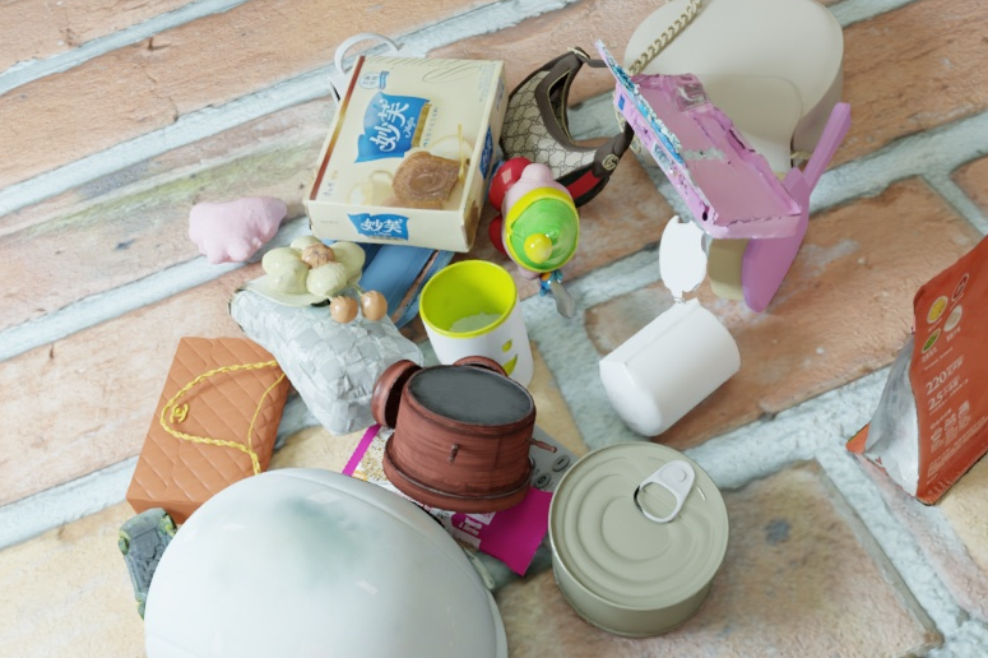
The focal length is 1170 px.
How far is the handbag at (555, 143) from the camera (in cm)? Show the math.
Endpoints: (579, 47), (505, 159)
Physical size: about 13.1 cm
Apparent size = sqrt((579 - 505)^2 + (159 - 47)^2) = 134 px
Distance from the camera = focal length * physical size / apparent size = 1170 * 13.1 / 134 = 114.4 cm
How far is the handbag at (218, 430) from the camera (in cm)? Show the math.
Endpoints: (245, 338), (182, 522)
Physical size: about 17.1 cm
Apparent size = sqrt((245 - 182)^2 + (522 - 338)^2) = 194 px
Distance from the camera = focal length * physical size / apparent size = 1170 * 17.1 / 194 = 103.1 cm
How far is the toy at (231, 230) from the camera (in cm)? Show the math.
Endpoints: (187, 225), (286, 214)
Physical size: about 10.1 cm
Apparent size = sqrt((286 - 187)^2 + (225 - 214)^2) = 100 px
Distance from the camera = focal length * physical size / apparent size = 1170 * 10.1 / 100 = 118.2 cm
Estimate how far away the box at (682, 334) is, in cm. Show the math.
Endpoints: (704, 234), (617, 412)
Physical size: about 16.2 cm
Apparent size = sqrt((704 - 617)^2 + (412 - 234)^2) = 198 px
Distance from the camera = focal length * physical size / apparent size = 1170 * 16.2 / 198 = 95.7 cm
